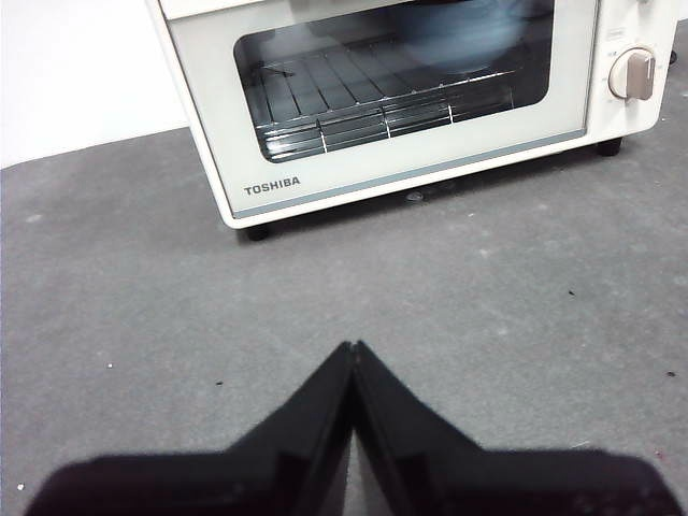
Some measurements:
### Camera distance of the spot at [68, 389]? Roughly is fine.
29 centimeters from the camera.

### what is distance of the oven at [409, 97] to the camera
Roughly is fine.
Estimated at 35 centimeters.

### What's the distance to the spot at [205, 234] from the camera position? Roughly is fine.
Its depth is about 42 centimeters.

